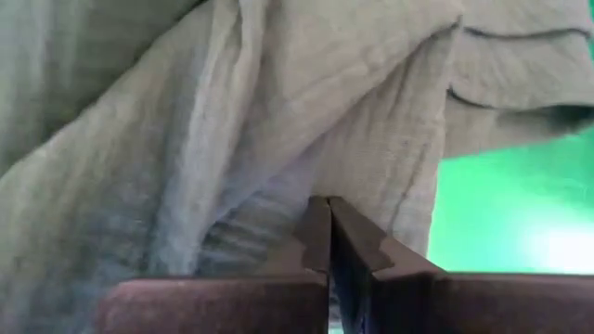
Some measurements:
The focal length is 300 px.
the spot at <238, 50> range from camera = 8.3 cm
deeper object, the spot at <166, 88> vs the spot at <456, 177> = The spot at <456, 177>
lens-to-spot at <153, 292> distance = 3.4 cm
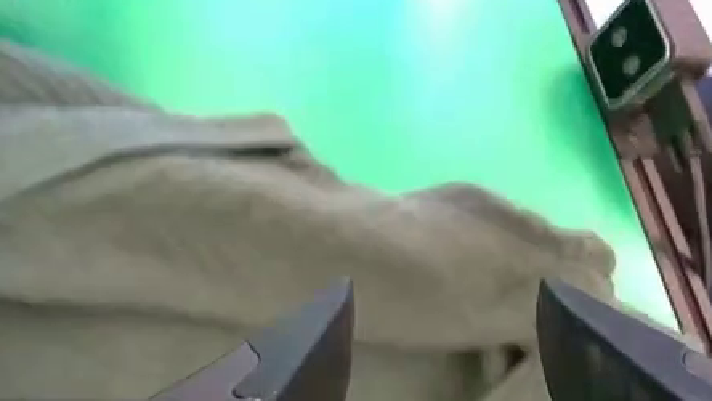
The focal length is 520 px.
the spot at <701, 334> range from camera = 21.1 cm
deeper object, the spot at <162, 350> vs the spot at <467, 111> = The spot at <467, 111>
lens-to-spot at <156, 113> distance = 20.4 cm
